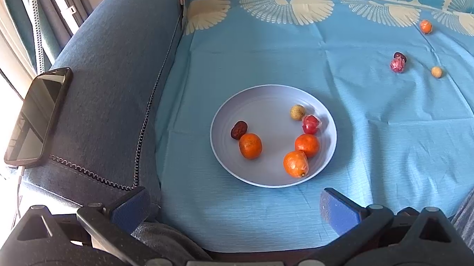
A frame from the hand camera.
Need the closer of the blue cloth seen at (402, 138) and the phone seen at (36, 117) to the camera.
The closer one is the phone.
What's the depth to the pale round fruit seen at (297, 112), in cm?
The pale round fruit seen at (297, 112) sits about 42.4 centimetres away.
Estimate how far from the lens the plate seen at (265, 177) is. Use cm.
The plate seen at (265, 177) sits about 37.5 centimetres away.
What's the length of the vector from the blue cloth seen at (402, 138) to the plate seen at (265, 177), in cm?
Straight line: 25.1 centimetres.
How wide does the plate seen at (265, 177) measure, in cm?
Something like 19.9 centimetres.
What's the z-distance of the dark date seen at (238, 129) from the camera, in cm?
Somewhere near 41.6 centimetres.
